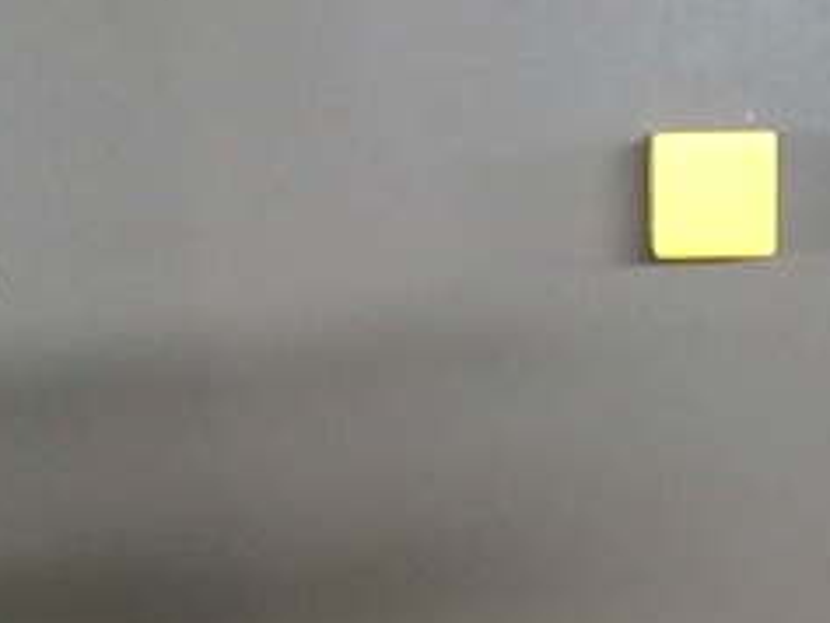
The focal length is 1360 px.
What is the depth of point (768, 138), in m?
0.568
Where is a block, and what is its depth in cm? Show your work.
Position in the image: (712, 197)
Edge pixels: (646, 196), (779, 196)
Size in the image = 779 - 646 = 133 px
True size ~ 5.6 cm
Distance from the camera = focal length * true size / size in the image = 1360 * 5.6 / 133 = 57.3 cm
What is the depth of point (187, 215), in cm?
60.0
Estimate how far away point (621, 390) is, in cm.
61.3
